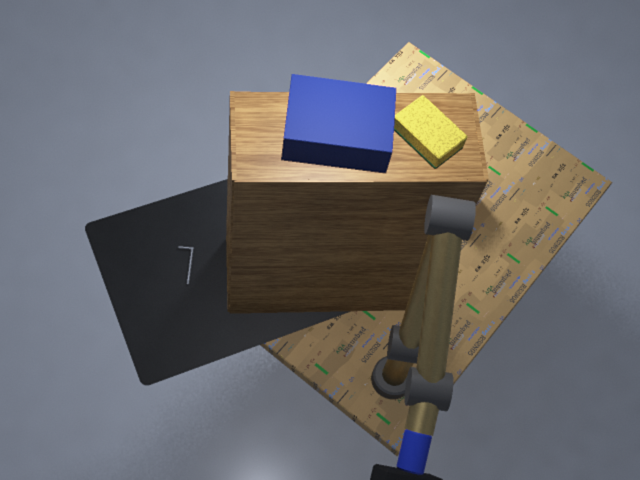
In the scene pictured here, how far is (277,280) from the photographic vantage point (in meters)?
1.815

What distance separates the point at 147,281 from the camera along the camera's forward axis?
1.956 meters

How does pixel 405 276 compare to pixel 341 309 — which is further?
pixel 341 309

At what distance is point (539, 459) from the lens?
260.6cm

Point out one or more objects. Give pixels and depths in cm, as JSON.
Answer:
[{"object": "sponge", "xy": [429, 132], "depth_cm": 152.2}]

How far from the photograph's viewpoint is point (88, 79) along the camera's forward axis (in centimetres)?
303.0

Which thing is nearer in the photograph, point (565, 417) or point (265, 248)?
point (265, 248)

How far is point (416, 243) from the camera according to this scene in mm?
1712

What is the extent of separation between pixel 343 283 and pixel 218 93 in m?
1.375

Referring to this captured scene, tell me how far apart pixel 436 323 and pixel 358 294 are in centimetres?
39.8

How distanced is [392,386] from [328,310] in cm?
20.7

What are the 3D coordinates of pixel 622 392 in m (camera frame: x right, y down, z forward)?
(0.850, 0.428, 2.719)

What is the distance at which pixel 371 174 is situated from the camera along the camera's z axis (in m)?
1.516

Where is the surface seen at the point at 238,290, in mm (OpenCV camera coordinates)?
(-155, 96, 1844)

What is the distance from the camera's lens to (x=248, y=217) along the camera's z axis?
158.9cm

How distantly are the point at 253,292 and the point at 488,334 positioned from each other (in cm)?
49.5

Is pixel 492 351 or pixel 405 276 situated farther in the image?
pixel 492 351

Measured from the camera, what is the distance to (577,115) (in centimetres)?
315.1
